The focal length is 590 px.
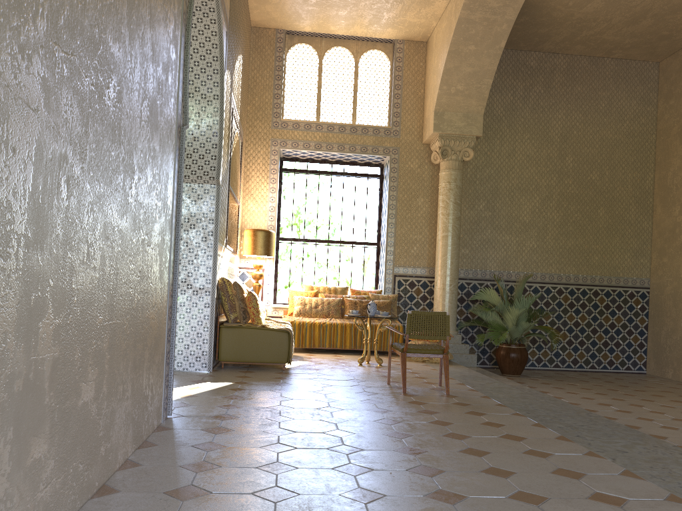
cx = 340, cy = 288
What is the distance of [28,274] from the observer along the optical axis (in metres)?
2.75

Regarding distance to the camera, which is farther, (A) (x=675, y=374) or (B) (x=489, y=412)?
(A) (x=675, y=374)

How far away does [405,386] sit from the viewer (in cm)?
857

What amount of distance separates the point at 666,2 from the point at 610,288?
6.81m

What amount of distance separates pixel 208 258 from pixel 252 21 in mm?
7719

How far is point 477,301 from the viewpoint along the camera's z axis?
50.1 feet

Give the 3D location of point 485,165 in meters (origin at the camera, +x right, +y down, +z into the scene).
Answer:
(3.76, -3.20, 15.32)

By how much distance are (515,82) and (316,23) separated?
537cm

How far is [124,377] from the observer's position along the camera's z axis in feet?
14.8

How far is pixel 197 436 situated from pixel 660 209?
46.9 feet

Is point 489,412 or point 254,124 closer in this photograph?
point 489,412

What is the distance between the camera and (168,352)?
20.1ft

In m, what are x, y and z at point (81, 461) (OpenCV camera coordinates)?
(-1.59, 1.06, 3.61)

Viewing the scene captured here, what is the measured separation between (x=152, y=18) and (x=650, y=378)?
47.2ft

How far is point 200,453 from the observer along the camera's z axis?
498 centimetres

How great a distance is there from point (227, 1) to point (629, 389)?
36.1ft

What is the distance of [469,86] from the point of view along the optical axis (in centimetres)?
1369

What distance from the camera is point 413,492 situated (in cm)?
422

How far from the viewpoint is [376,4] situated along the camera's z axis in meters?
13.3

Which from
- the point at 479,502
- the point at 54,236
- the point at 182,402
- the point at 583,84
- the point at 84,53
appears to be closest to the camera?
the point at 54,236

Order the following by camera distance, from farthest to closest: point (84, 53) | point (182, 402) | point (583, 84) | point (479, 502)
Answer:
point (583, 84)
point (182, 402)
point (479, 502)
point (84, 53)

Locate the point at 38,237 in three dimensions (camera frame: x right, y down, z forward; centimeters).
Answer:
(-145, -24, 284)

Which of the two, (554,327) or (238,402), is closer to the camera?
(238,402)
